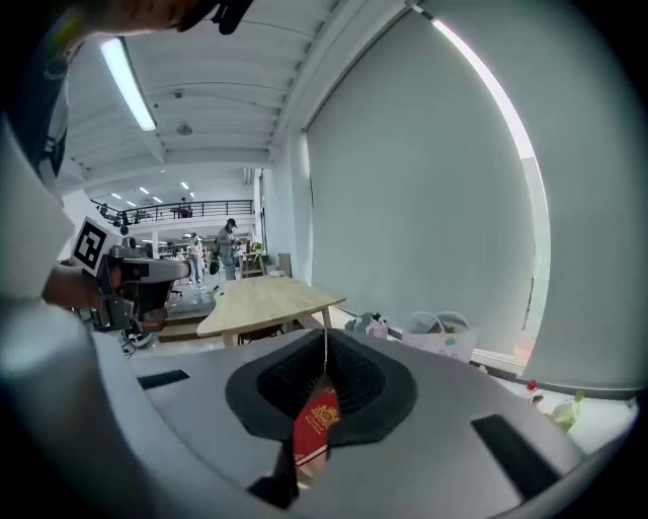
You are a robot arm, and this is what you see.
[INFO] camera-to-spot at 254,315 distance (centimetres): 74.3
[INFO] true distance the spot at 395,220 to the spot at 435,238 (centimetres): 24.8
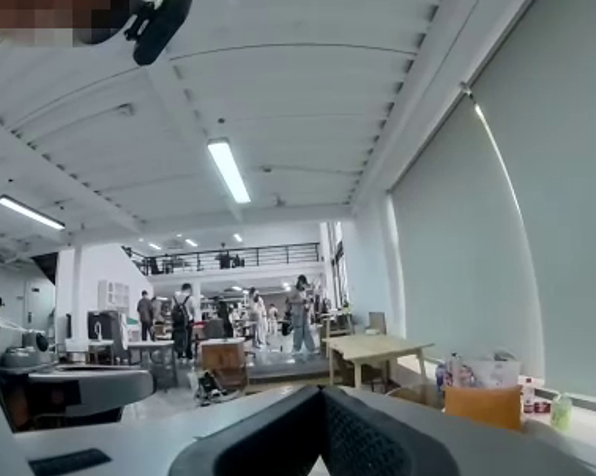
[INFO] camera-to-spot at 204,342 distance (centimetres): 325.3
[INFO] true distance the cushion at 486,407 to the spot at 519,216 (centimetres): 107.5
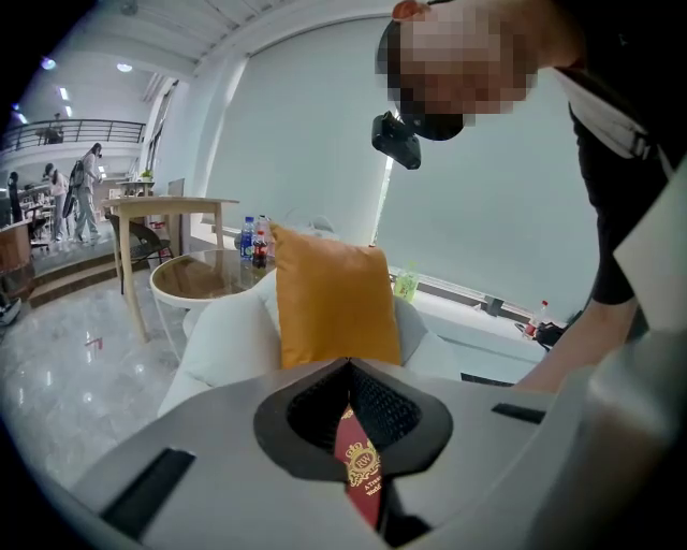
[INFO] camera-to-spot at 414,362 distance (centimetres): 52.0
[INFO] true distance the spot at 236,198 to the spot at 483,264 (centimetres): 185.5
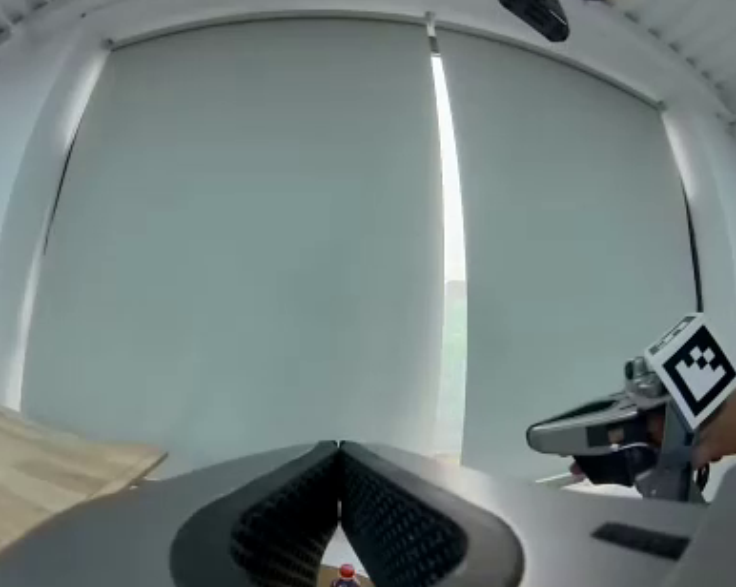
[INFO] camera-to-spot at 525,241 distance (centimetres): 104.7
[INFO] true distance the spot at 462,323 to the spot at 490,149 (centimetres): 71.0
